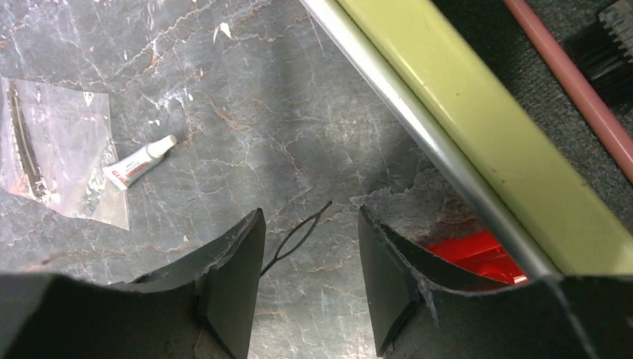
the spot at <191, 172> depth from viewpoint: 0.191 m
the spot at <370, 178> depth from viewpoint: 0.148 m
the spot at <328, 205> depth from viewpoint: 0.159 m
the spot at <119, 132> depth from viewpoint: 0.209 m
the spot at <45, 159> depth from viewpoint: 0.246 m
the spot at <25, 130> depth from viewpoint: 0.249 m
